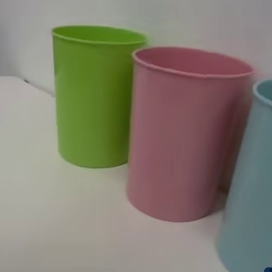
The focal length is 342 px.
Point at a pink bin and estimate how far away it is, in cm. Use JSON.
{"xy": [180, 140], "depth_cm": 44.2}
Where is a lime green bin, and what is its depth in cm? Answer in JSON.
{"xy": [92, 101], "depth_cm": 55.4}
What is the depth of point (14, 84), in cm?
99.5
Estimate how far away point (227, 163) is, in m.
0.53
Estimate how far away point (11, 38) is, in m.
0.97
